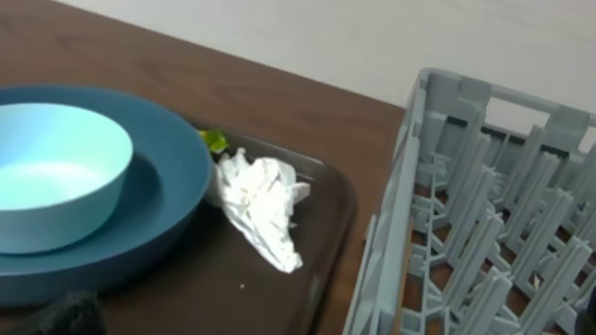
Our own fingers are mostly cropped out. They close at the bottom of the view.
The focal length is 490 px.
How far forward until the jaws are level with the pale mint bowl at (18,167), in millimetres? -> It's 234 mm.
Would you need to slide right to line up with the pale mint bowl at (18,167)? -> No.
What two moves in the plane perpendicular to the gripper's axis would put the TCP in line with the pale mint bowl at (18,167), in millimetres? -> It's 224 mm left and 81 mm down in the gripper's frame.
